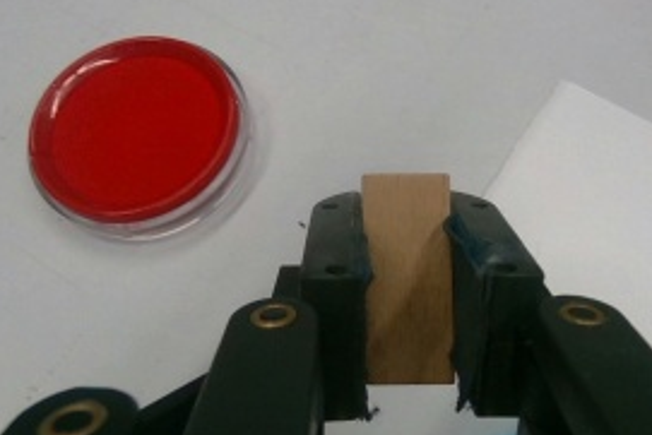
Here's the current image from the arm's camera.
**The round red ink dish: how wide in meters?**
0.077

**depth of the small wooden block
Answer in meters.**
0.101

